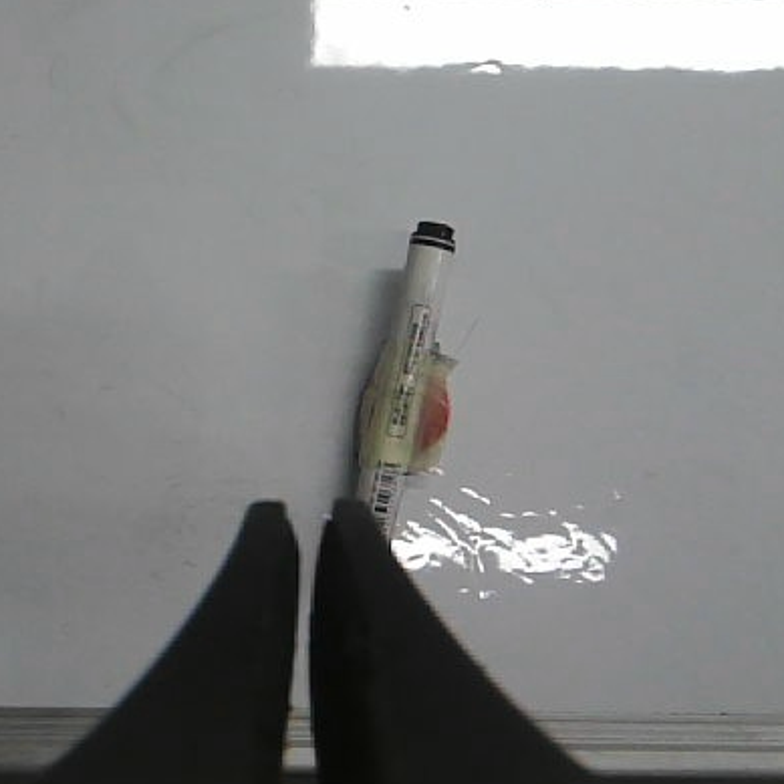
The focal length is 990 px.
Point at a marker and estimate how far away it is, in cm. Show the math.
Location: (406, 396)
Edges: (397, 511), (418, 224)
Span in pixels = √((418 - 397)² + (511 - 224)²) = 288 px
True span ≈ 9.4 cm
Distance from the camera = focal length · true span / span in pixels = 990 · 9.4 / 288 = 32.3 cm
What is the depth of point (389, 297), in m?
0.353
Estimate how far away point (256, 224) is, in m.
0.353
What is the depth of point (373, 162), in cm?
36.1
